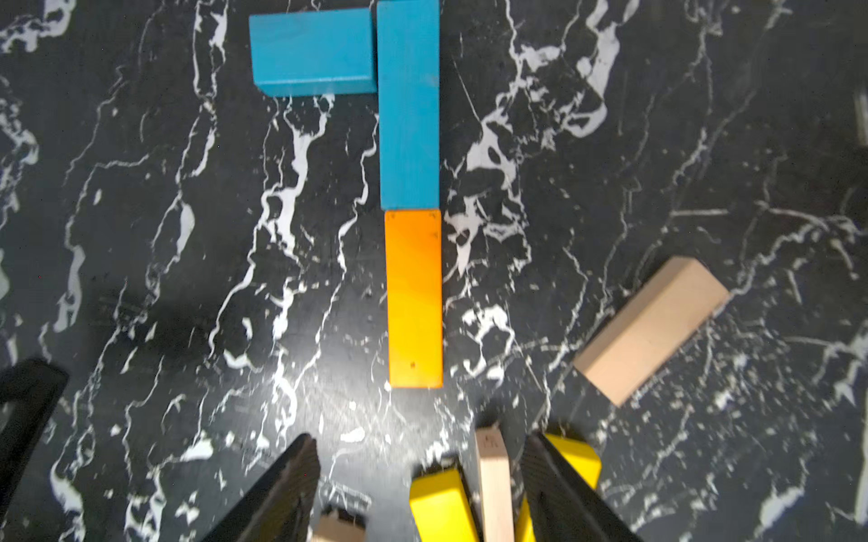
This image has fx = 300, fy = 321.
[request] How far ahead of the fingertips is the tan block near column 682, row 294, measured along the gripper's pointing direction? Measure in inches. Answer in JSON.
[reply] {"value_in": 2.7}
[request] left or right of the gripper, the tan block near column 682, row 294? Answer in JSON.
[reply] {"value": "right"}
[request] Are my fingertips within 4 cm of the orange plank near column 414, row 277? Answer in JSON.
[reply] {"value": false}
